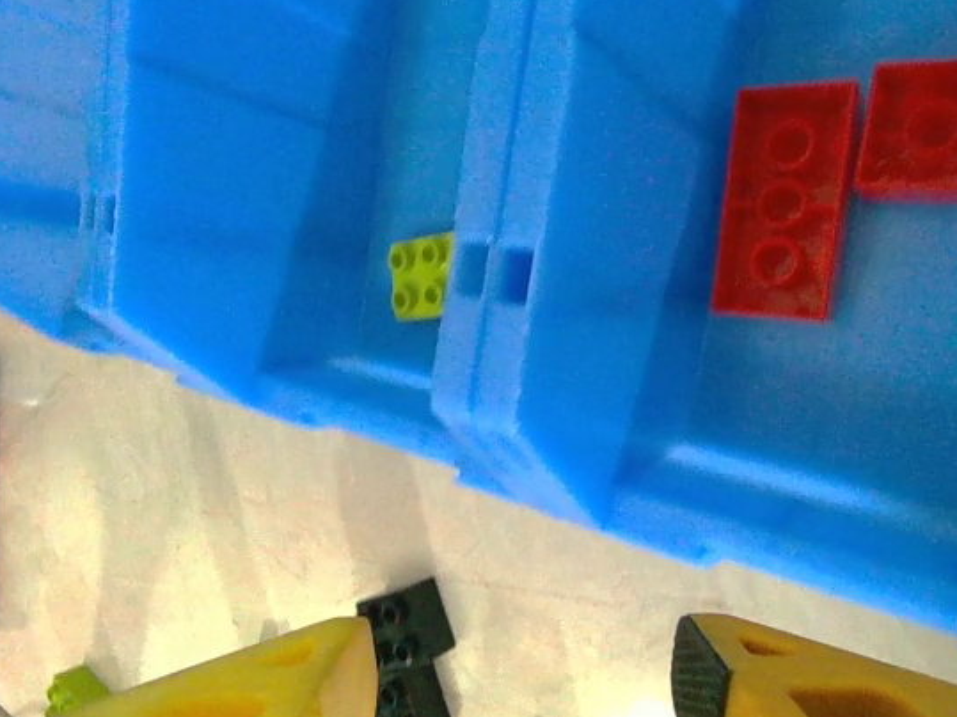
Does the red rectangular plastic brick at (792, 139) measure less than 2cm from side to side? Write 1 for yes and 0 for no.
0

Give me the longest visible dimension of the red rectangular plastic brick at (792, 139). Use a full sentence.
The actual length of the red rectangular plastic brick at (792, 139) is close to 6.5cm.

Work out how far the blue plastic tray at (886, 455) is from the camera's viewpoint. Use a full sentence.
The depth of the blue plastic tray at (886, 455) is 20.4cm.

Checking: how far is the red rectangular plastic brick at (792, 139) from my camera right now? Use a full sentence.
Looking through the camera, the red rectangular plastic brick at (792, 139) is about 19.7cm away.

